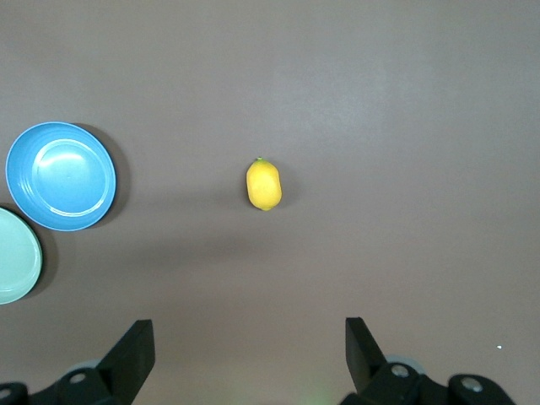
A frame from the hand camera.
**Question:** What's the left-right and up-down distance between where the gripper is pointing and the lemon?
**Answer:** 0.000 m right, 0.046 m up

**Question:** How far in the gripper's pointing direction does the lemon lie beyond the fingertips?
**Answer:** 0.393 m

